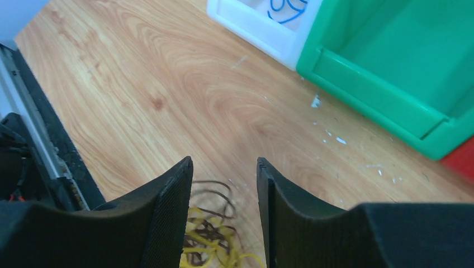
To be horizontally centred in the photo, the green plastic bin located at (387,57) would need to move left.
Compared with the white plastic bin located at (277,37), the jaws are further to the left in the image.
